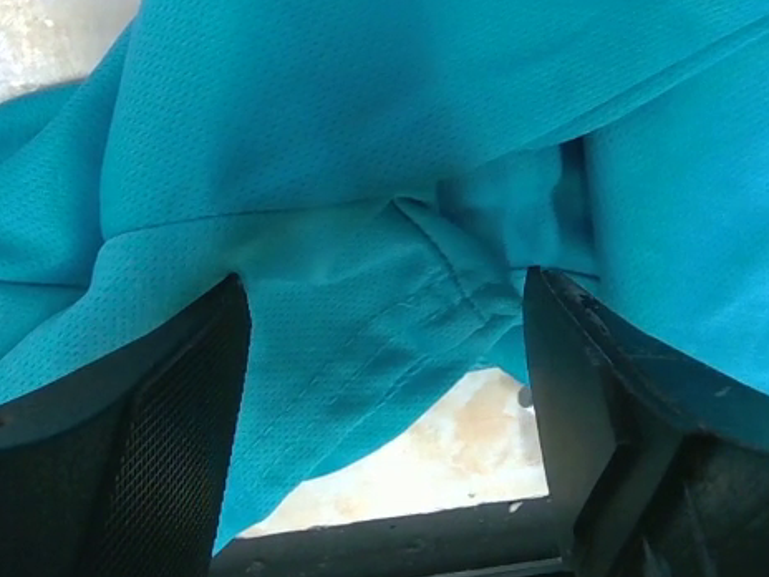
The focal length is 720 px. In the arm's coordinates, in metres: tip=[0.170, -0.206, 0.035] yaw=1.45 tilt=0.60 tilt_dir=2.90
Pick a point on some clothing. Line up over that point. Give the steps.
Clothing: at (647, 40)
Going straight down, the gripper lands at: (393, 283)
Offset right in the image ≈ 0.046 m
Offset up in the image ≈ 0.050 m
Image right, in the arm's axes = (cos(yaw), sin(yaw)) = (cos(1.45), sin(1.45)) = (0.121, 0.993)
Image up, in the arm's axes = (-sin(yaw), cos(yaw)) = (-0.993, 0.121)
Move = offset right · image right + offset up · image up = 0.046 · (0.121, 0.993) + 0.050 · (-0.993, 0.121) = (-0.044, 0.052) m
Target = tip + move = (0.170, -0.206) + (-0.044, 0.052) = (0.126, -0.154) m
Length of the move = √((-0.044)² + 0.052²) = 0.068 m
Already lined up (within 0.02 m)? 0.068 ≥ 0.02, so no
